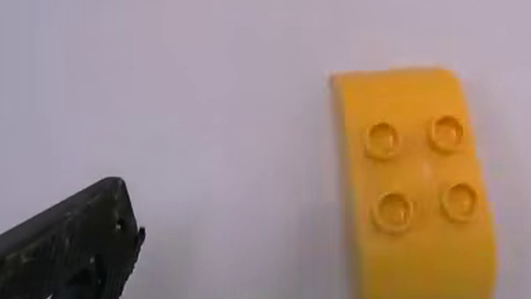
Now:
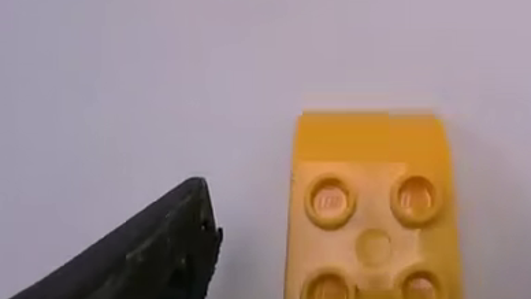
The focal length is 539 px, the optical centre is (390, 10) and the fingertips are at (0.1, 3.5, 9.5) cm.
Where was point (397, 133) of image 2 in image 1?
[424, 85]
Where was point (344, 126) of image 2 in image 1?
[380, 83]
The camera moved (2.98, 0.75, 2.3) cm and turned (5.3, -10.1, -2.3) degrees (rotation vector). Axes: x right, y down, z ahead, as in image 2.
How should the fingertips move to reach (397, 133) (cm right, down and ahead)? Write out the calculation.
In image 1: (424, 85)
Lens distortion: small
With the camera's turn undone = (424, 85) rotated by (-5.3, 10.1, 2.3) degrees = (519, 143)
Disparity in x = 519 - 397 = 122 px
Pixels from centre = 519 - 390 = 129 px
Depth = (focal length * move right - pixels from centre * move ahead) / disparity = (539 * 2.98 - 129 * 2.3) / 122 = (1606.22 - 296.7) / 122 = 1309.52 / 122 = 10.7 cm
Right of the camera = (x - centre x) * depth / focal length = (397 - 390) * 10.7 / 539 = 0.1 cm
Down from the camera = (y - centre y) * depth / focal length = (133 - 10) * 10.7 / 539 = 2.4 cm
From the fingertips = (right, down, depth) - fingertips = (0.1, 2.4, 10.7) - (0.1, 3.5, 9.5) = (0.0, -1.1, 1.2) cm
Between the fingers? no
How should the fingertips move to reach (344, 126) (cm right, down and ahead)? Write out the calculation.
In image 1: (380, 83)
Lens distortion: small
With the camera's turn undone = (380, 83) rotated by (-5.3, 10.1, 2.3) degrees = (472, 137)
Disparity in x = 472 - 344 = 128 px
Pixels from centre = 472 - 390 = 82 px
Depth = (focal length * move right - pixels from centre * move ahead) / disparity = (539 * 2.98 - 82 * 2.3) / 128 = (1606.22 - 188.6) / 128 = 1417.62 / 128 = 11.1 cm
Right of the camera = (x - centre x) * depth / focal length = (344 - 390) * 11.1 / 539 = -0.9 cm
Down from the camera = (y - centre y) * depth / focal length = (126 - 10) * 11.1 / 539 = 2.4 cm
From the fingertips = (right, down, depth) - fingertips = (-0.9, 2.4, 11.1) - (0.1, 3.5, 9.5) = (-1.0, -1.1, 1.6) cm
Between the fingers? no
